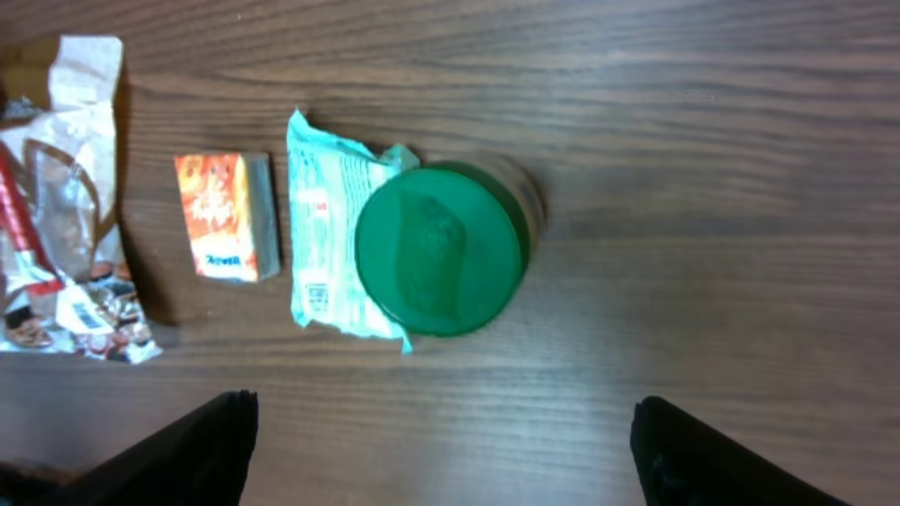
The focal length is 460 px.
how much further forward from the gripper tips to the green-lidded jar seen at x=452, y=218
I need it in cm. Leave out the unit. 8
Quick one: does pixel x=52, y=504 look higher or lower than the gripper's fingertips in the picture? Lower
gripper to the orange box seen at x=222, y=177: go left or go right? left
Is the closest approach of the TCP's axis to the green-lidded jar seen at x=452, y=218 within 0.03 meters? Yep
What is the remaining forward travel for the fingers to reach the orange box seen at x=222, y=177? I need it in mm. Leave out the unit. 177
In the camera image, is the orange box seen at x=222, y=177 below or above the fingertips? Above
